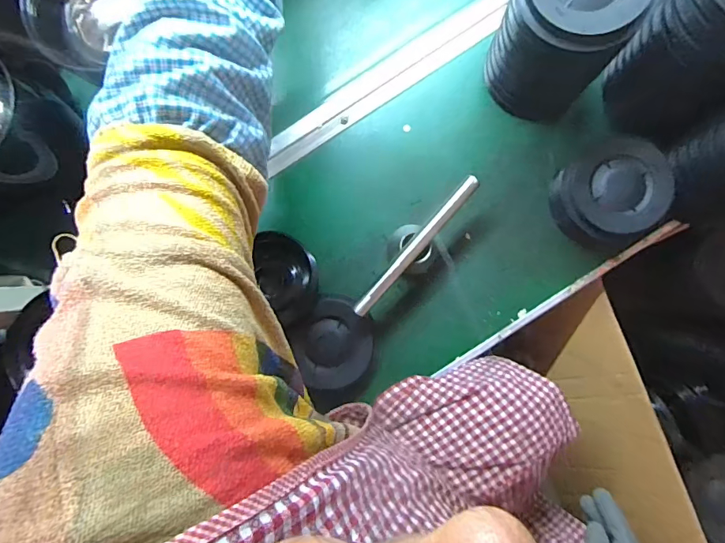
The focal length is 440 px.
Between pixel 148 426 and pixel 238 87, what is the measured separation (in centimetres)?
23.9

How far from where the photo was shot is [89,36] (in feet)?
1.368

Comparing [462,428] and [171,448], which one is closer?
[171,448]

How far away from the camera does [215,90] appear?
0.294 meters

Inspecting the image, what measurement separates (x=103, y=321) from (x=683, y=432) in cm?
72.8

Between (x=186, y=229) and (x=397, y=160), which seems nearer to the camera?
(x=186, y=229)

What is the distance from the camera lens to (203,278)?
23.8cm

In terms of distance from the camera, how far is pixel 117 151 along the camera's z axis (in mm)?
264

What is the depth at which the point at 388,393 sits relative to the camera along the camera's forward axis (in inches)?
19.76

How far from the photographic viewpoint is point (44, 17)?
0.411 meters

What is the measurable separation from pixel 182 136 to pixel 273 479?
7.98 inches

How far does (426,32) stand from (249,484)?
1.859 feet

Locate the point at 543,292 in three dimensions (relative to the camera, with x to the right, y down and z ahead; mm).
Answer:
(230, 27, 557)

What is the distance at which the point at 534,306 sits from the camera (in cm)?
55.6

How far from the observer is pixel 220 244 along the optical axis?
253 millimetres

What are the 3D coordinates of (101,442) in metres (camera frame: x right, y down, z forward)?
(-0.102, 0.067, 0.172)

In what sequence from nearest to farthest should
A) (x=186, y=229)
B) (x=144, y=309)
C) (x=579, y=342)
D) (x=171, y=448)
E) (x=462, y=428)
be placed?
(x=171, y=448) → (x=144, y=309) → (x=186, y=229) → (x=462, y=428) → (x=579, y=342)

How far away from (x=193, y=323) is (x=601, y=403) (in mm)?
582

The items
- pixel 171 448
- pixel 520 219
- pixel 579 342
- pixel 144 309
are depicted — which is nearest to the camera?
pixel 171 448

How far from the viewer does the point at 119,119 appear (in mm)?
272

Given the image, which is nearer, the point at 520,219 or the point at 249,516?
the point at 249,516

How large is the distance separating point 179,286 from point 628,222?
0.479 meters

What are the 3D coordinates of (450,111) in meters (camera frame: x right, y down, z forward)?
(0.112, -0.203, 0.556)
